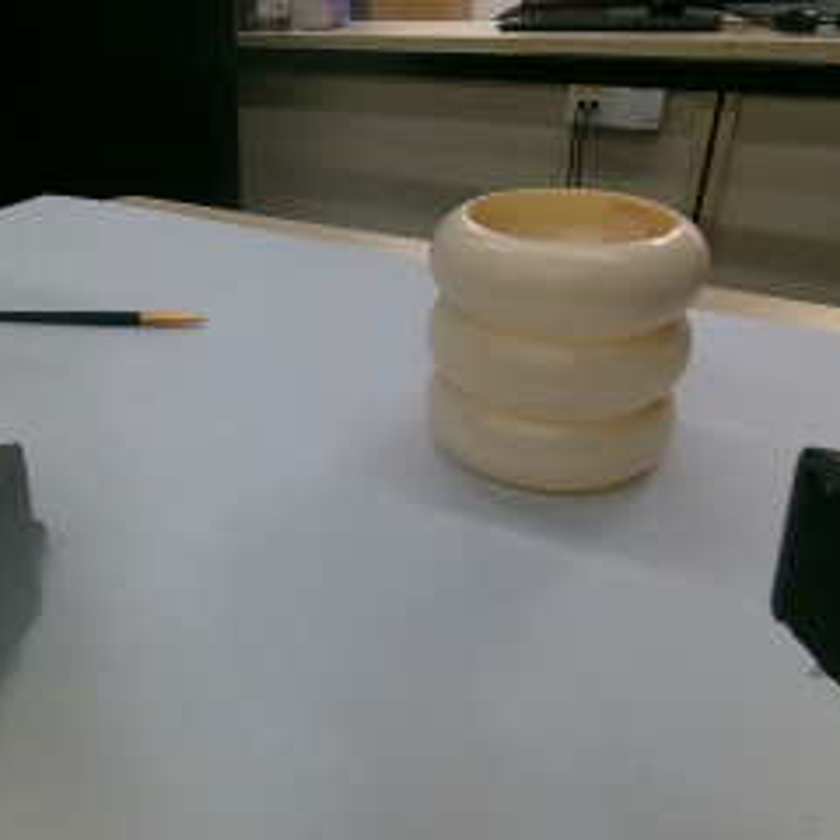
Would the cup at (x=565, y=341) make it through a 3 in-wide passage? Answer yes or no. no
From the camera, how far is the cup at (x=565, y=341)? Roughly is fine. The depth is 0.27 m.
